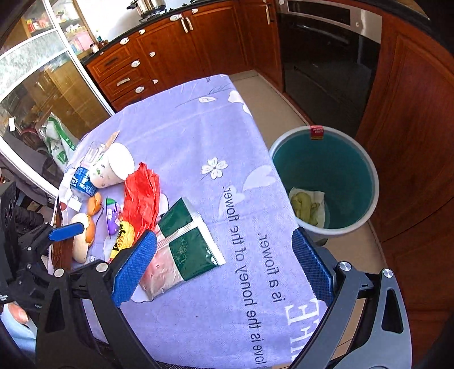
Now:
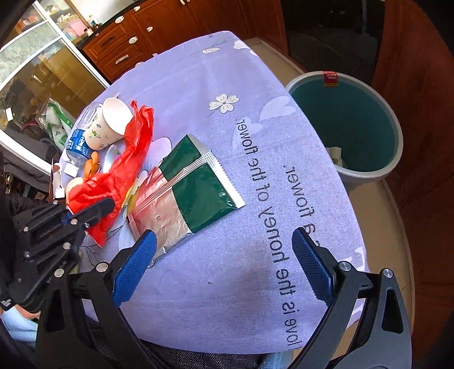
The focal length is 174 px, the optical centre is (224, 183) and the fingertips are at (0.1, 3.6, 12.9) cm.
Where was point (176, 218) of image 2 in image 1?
[172, 268]
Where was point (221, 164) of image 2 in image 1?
[209, 228]
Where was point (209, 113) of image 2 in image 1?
[201, 177]
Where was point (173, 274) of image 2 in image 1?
[168, 308]
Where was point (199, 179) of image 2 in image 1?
[191, 239]
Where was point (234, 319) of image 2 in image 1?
[214, 343]
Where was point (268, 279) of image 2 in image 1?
[240, 316]
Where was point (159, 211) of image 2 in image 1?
[159, 261]
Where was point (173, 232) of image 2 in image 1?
[169, 278]
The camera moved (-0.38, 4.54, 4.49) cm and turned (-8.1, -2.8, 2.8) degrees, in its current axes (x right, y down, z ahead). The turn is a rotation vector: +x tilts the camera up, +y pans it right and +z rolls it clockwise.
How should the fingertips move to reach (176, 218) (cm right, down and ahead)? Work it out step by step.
Match in image 1: (172, 268)
Lens distortion: too large to triangulate
Estimated depth ~ 15.8 cm
Right of the camera ~ -4.6 cm
Down from the camera ~ 3.4 cm
From the fingertips = (right, down, depth) - fingertips = (-4.6, 3.4, 15.8) - (0.1, 3.6, 12.9) = (-4.7, -0.2, 2.9) cm
Between the fingers? no
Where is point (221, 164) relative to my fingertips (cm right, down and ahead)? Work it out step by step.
Match in image 1: (209, 228)
Lens distortion: small
With the camera's turn undone = (209, 228) rotated by (8.1, 2.8, -2.8) degrees = (219, 203)
Parallax in y = 203 - 164 = 39 px
Pixels from centre = 203 - 183 = 20 px
Depth = (focal length * move down - pixels from centre * move ahead) / parallax = (174 * 4.54 - 20 * 4.49) / 39 = (789.96 - 89.8) / 39 = 700.16 / 39 = 18.0 cm
Right of the camera = (x - centre x) * depth / focal length = (221 - 224) * 18.0 / 174 = -0.3 cm
Down from the camera = (y - centre y) * depth / focal length = (164 - 183) * 18.0 / 174 = -2.0 cm
From the fingertips = (right, down, depth) - fingertips = (-0.3, -2.0, 18.0) - (0.1, 3.6, 12.9) = (-0.4, -5.6, 5.1) cm
Between the fingers? no
